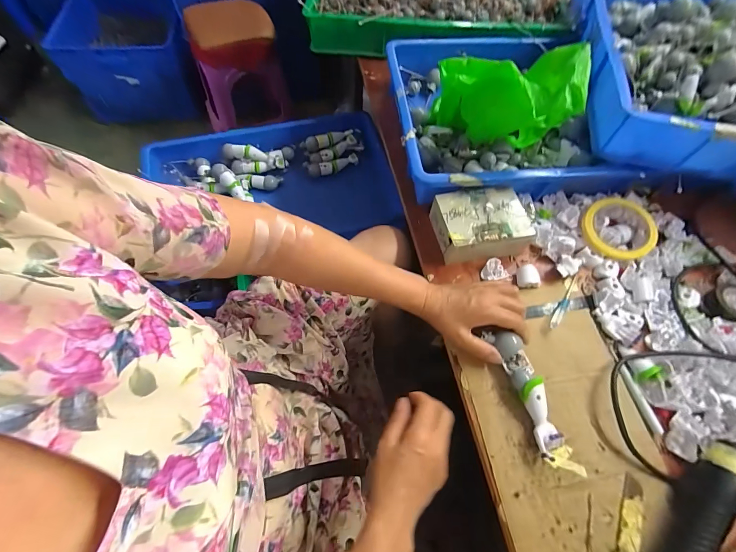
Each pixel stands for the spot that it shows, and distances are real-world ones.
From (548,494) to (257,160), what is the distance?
0.846 m

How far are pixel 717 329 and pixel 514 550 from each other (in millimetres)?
386

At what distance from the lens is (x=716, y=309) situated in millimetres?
447

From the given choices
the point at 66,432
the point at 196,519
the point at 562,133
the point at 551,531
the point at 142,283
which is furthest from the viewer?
the point at 562,133

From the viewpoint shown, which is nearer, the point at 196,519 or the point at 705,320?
the point at 196,519

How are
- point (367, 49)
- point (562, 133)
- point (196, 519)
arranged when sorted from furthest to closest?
point (367, 49) > point (562, 133) > point (196, 519)

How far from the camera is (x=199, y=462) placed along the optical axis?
19.0 centimetres

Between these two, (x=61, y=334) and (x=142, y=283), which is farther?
(x=142, y=283)

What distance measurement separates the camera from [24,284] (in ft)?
0.493

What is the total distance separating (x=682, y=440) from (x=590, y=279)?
21.4 cm

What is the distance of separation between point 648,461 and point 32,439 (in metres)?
0.525

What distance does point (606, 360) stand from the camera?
41.8 cm

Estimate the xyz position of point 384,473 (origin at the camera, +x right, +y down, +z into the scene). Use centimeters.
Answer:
(1.7, 20.0, 33.4)

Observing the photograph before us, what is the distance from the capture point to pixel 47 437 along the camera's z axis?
0.470ft

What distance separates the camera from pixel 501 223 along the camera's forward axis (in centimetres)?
46.6

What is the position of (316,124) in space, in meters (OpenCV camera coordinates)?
(-0.133, -0.389, 0.850)

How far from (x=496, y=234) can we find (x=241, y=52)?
125.4 centimetres

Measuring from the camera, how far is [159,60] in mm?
1541

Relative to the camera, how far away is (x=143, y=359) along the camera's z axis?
18.3 cm

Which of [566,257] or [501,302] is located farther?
[566,257]

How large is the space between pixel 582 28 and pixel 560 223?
430 mm

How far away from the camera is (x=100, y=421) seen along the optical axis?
0.528 ft

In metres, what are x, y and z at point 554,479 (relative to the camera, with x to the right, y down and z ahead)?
(0.202, 0.220, 0.358)
